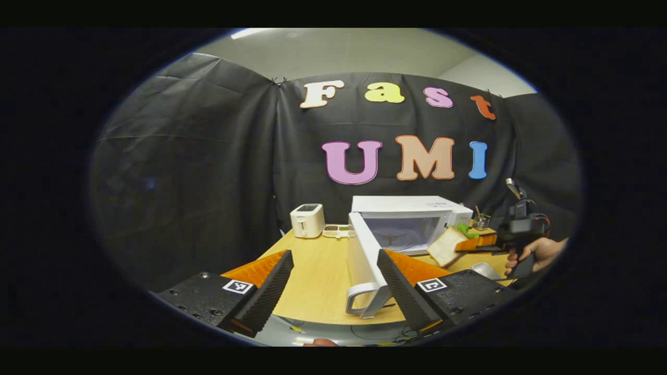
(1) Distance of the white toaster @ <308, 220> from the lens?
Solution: About 0.733 meters
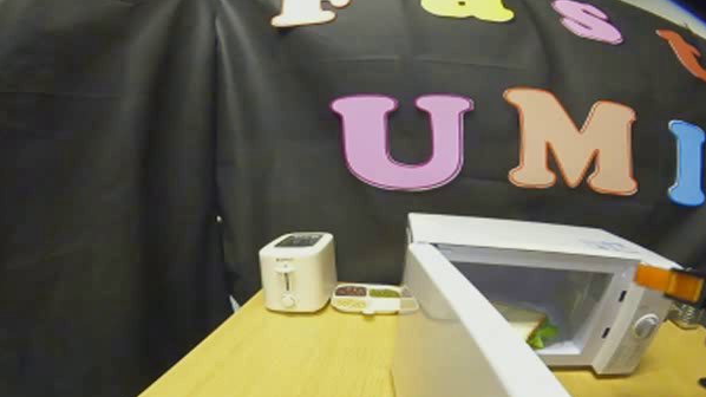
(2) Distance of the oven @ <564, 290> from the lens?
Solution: About 0.588 meters
